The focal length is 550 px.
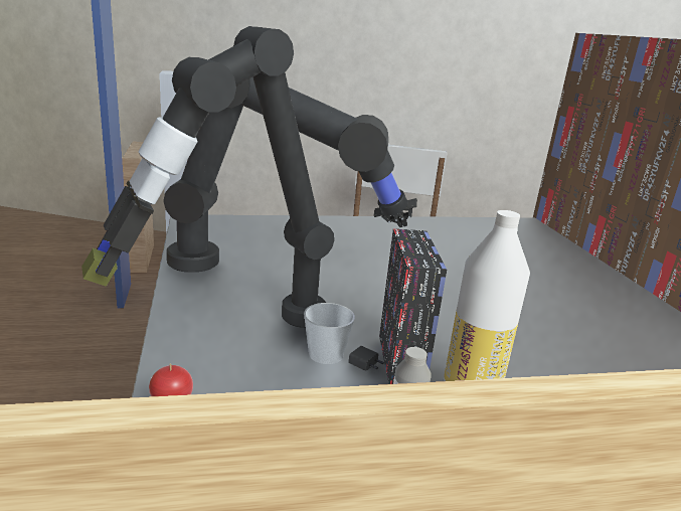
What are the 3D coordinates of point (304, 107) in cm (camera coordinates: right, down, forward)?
(-6.8, -27.7, 103.4)

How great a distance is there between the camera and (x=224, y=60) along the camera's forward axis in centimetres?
75.9

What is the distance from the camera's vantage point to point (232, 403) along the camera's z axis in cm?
23.9

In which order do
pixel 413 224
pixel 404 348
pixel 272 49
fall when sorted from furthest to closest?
1. pixel 413 224
2. pixel 404 348
3. pixel 272 49

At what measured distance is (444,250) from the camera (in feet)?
4.780

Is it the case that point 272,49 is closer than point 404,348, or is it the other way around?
point 272,49

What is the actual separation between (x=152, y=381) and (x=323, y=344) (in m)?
0.275

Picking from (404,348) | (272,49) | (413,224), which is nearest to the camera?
(272,49)

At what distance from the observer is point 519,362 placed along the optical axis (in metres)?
0.990

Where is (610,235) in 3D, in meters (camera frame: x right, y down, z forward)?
(0.698, -0.051, 1.454)

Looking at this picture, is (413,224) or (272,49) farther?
(413,224)

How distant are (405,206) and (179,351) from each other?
51.9 centimetres

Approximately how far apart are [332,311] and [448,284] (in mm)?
398

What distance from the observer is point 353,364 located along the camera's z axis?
932 mm

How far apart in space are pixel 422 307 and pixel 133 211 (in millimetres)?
437

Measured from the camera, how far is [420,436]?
9.94 inches

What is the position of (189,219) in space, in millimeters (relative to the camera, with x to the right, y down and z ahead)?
(-321, -76, 1170)

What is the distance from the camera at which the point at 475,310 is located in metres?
0.772

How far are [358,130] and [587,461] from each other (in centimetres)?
78.2

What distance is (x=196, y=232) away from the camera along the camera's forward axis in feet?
3.946

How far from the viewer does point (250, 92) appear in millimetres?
1056

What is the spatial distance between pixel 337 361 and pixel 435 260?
9.85 inches
